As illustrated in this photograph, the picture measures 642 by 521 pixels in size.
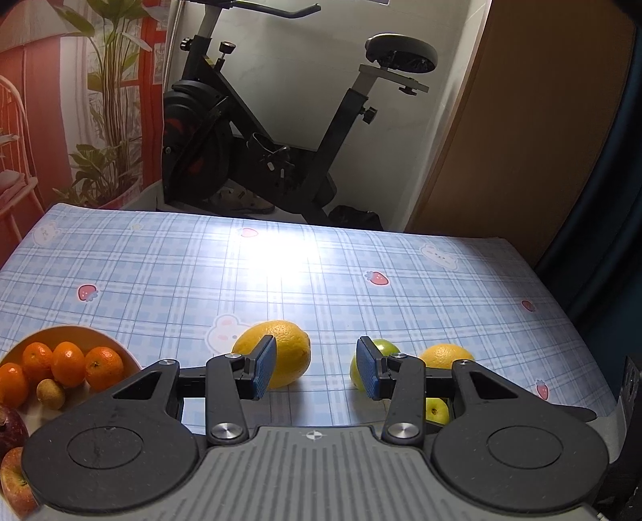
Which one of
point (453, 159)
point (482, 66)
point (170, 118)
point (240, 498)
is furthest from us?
point (170, 118)

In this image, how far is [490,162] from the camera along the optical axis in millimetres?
410

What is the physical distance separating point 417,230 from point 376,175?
1.656 feet

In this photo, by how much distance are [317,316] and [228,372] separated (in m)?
0.186

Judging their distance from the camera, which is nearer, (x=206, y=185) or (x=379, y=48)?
(x=379, y=48)

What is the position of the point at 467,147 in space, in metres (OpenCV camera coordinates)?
(0.239, -0.198, 0.411)

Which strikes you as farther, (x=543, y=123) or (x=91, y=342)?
(x=543, y=123)

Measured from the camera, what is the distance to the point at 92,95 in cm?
44.9

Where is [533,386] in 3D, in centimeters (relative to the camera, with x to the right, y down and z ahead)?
(23.1, 12.7, 24.3)

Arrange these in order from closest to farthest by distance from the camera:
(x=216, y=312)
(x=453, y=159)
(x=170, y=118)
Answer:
(x=216, y=312) → (x=453, y=159) → (x=170, y=118)

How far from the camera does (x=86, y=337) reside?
174mm

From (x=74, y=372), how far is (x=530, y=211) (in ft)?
2.108

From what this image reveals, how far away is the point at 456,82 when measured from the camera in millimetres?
504

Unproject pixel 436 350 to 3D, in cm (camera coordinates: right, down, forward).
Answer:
(9.7, 6.6, 22.7)

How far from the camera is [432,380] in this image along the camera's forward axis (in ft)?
0.294

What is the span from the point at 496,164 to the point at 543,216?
0.138 meters

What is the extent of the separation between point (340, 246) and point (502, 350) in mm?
225

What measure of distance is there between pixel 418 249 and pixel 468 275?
0.078m

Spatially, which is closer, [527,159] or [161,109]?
[527,159]

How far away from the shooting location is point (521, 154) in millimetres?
380

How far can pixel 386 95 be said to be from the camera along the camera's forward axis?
2.576 ft

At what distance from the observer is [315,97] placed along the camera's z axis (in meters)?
0.865

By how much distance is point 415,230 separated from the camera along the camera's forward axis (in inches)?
20.92
